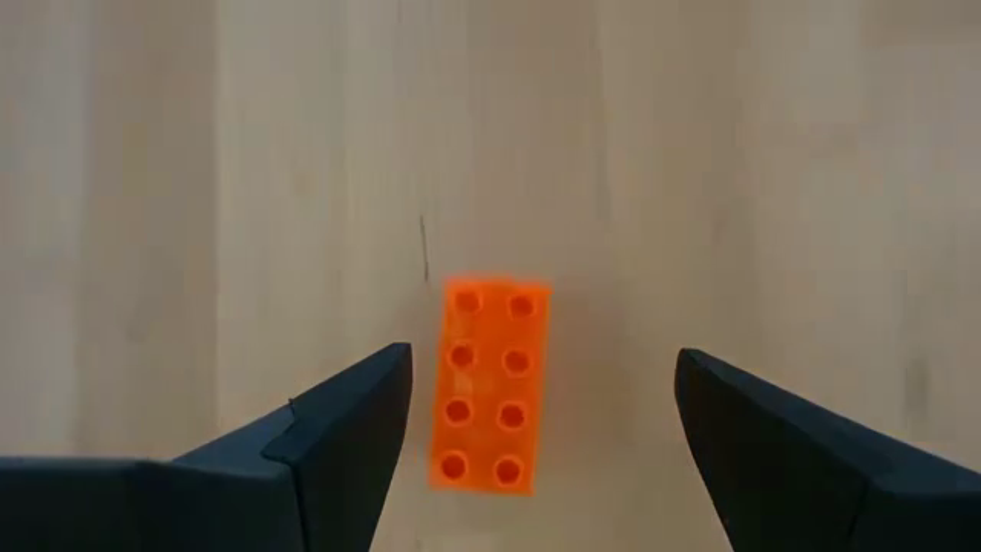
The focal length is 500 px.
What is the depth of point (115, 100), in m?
0.187
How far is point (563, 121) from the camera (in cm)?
18.4
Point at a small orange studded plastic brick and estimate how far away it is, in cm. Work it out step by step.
Pixel: (494, 382)
Edges: (479, 490), (499, 277)
Apparent size = √((499 − 479)² + (490 − 277)²) = 214 px
True size ≈ 6.4 cm
Depth = focal length × true size / apparent size = 500 × 6.4 / 214 = 15.0 cm
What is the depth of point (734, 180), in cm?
18.0
